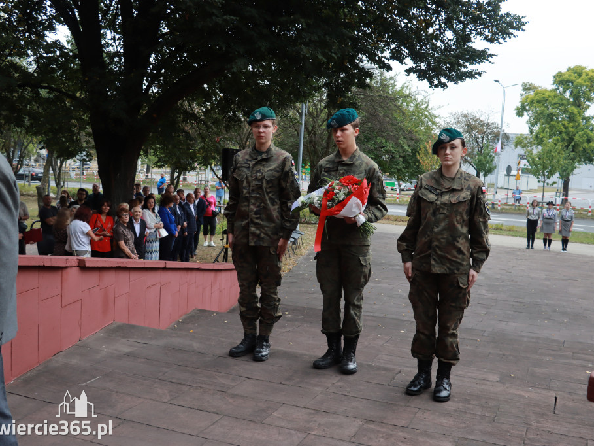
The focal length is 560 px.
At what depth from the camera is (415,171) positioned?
3837cm

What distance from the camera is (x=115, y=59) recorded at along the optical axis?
1337cm

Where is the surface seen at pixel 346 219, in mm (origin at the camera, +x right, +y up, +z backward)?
(359, 26, -4117)

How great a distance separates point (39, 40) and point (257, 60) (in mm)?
5021

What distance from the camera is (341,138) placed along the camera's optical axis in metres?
4.32

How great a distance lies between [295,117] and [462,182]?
21.1 m

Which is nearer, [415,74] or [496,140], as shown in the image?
[415,74]

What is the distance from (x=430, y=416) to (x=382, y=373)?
79 centimetres

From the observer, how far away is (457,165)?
4.01 metres

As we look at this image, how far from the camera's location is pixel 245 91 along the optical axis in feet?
40.8

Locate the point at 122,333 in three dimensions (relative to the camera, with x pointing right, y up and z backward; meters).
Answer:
(-1.53, -0.97, -4.97)

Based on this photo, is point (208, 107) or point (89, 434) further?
point (208, 107)

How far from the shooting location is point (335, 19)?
1027 cm

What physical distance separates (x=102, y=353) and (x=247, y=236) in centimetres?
147

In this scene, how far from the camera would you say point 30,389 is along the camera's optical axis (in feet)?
12.4

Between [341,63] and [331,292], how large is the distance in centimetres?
752

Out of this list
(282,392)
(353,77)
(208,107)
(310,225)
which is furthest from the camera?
(310,225)

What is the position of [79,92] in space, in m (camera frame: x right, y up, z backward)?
(-4.77, 2.86, -12.41)

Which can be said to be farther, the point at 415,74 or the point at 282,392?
the point at 415,74

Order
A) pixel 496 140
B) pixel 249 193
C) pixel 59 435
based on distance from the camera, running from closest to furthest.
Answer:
pixel 59 435
pixel 249 193
pixel 496 140

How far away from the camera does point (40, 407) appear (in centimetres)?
352

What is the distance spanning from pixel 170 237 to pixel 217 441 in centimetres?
941

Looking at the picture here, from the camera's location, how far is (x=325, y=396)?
3773 millimetres
